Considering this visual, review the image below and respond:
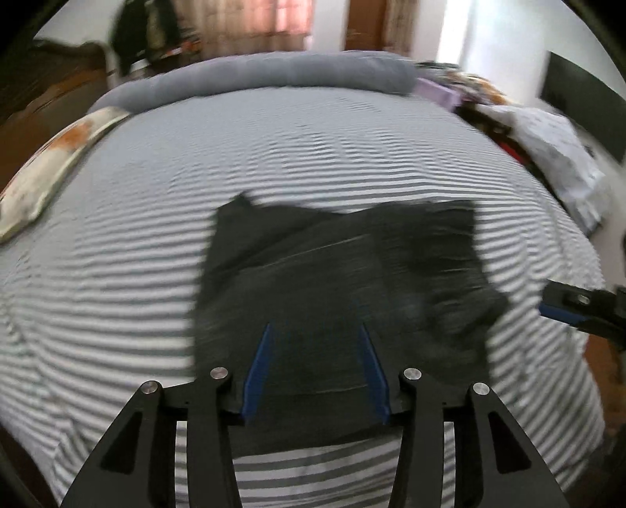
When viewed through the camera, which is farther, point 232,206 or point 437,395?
point 232,206

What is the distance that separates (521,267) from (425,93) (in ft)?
7.815

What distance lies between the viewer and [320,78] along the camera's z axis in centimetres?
75.8

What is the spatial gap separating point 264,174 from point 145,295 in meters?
0.227

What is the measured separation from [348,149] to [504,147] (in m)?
1.727

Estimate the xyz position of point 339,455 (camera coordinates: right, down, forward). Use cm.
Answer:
(1.7, 13.3, 12.6)

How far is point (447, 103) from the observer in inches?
60.72

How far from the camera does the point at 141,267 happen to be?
20.6cm

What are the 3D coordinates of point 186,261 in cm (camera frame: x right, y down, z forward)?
(-12.8, -0.2, 21.7)

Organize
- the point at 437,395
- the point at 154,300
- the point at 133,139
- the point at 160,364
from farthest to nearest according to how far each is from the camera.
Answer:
the point at 133,139 > the point at 154,300 > the point at 160,364 > the point at 437,395

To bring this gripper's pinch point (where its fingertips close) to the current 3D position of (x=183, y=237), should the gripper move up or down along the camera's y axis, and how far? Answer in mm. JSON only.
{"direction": "up", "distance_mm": 63}

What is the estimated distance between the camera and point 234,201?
0.268 metres

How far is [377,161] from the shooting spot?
375 millimetres

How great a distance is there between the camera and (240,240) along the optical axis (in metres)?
0.220

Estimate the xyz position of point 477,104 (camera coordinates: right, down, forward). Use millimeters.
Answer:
(1294, -1251, 1257)

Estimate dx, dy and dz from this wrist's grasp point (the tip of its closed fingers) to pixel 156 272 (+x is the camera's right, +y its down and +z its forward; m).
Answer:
(-0.159, -0.025, 0.074)

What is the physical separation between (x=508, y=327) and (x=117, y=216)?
0.517 meters

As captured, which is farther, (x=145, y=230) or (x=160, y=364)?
(x=145, y=230)

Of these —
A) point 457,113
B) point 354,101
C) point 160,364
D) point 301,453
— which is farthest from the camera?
point 457,113

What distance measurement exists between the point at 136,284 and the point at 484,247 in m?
0.423

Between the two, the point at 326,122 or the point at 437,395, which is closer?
the point at 437,395

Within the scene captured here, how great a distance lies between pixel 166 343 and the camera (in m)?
0.164

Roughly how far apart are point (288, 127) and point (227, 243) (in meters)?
0.346

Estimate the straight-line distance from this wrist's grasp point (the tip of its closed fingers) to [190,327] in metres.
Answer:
0.113

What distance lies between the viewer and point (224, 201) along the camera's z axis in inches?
11.02

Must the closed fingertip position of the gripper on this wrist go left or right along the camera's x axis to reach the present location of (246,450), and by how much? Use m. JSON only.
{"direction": "left", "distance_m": 0.046}

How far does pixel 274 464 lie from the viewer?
119 millimetres
